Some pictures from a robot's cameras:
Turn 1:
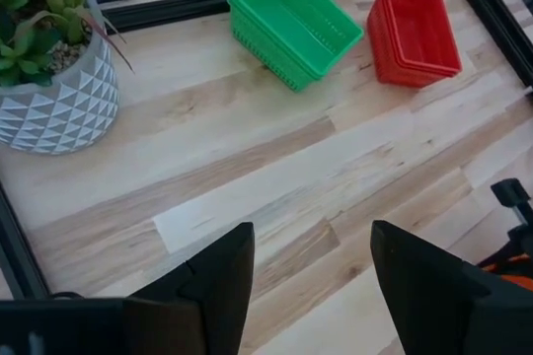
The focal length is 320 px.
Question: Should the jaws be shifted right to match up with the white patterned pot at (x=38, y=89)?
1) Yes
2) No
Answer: 2

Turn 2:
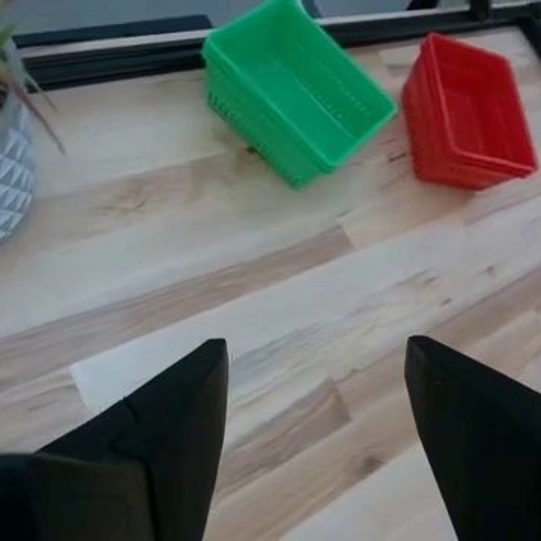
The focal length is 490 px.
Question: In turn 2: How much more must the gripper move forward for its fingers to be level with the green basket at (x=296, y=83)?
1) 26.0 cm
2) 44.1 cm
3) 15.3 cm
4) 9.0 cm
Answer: 2

